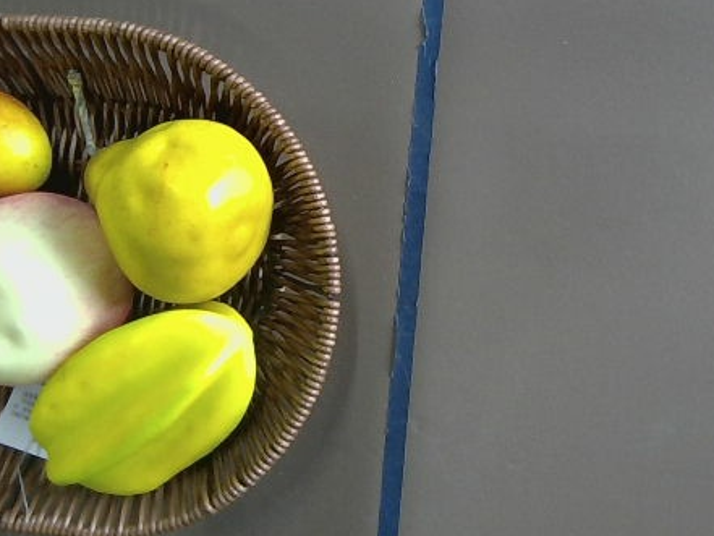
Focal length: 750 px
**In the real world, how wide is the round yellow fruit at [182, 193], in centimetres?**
6.6 cm

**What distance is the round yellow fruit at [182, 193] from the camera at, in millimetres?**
287 mm

